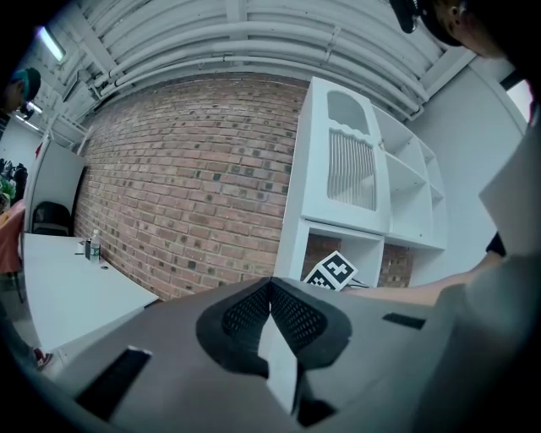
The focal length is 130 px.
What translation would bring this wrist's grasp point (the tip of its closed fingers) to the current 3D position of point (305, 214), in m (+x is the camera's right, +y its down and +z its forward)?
(0.078, -0.056, 0.191)

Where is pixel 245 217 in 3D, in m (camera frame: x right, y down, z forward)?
(-0.118, 0.011, 0.612)

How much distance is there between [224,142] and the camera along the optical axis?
65.7 cm

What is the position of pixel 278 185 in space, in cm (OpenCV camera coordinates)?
(4.4, -15.3, 64.4)

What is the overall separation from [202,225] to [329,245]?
2.151 feet

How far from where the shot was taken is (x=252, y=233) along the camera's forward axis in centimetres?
60.4

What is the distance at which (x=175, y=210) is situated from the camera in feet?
1.943

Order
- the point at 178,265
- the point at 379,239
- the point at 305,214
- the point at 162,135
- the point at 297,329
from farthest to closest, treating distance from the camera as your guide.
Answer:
the point at 162,135 > the point at 178,265 > the point at 379,239 > the point at 305,214 > the point at 297,329

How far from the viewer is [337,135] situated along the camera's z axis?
347 millimetres

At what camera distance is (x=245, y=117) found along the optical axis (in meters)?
0.690

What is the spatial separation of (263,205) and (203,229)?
0.324 meters

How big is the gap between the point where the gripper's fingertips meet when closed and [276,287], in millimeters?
17

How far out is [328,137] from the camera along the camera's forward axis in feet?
1.103

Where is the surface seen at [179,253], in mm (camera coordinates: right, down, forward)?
(-466, 196, 566)

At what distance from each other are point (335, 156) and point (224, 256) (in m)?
0.608

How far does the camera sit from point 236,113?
0.691 meters

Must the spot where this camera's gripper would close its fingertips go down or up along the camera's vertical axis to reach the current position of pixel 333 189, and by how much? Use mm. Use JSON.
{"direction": "up", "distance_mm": 125}

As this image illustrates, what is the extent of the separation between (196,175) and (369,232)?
0.804 m

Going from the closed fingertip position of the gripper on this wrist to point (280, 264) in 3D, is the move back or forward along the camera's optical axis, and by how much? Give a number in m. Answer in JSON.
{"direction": "forward", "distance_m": 0.330}

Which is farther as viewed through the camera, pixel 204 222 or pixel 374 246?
pixel 204 222

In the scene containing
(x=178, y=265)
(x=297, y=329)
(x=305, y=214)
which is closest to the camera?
(x=297, y=329)

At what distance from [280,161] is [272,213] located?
28.7cm

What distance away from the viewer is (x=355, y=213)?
31.1cm

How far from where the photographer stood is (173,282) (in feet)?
1.779

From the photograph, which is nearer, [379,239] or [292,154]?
[379,239]

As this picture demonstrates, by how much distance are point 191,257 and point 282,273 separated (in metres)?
0.480

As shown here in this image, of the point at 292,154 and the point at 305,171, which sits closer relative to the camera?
the point at 305,171
